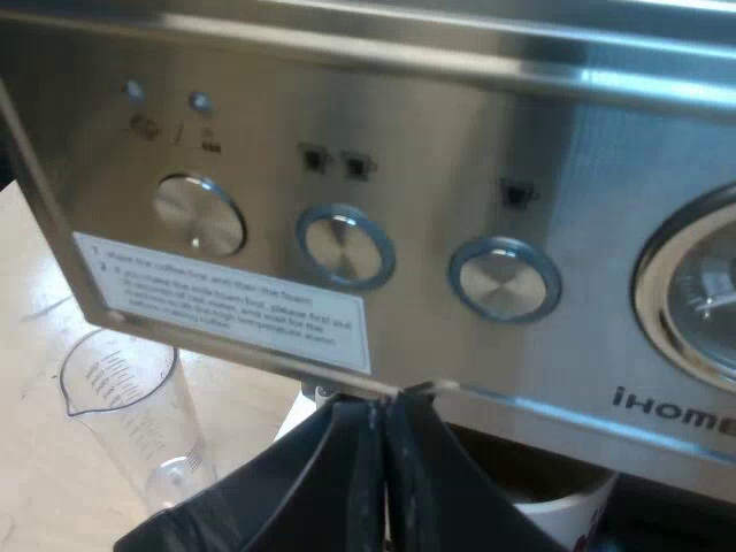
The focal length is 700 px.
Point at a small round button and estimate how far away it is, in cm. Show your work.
Pixel: (501, 276)
Endpoints: (450, 279), (559, 279)
Size in the image = 559 − 450 = 109 px
Actual size ≈ 1.9 cm
Distance from the camera = focal length × actual size ÷ size in the image = 700 × 1.9 ÷ 109 = 12.2 cm
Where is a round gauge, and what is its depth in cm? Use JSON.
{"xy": [685, 275], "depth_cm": 10.9}
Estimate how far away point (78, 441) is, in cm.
42.4
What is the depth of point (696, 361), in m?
0.120
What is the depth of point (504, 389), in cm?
14.3
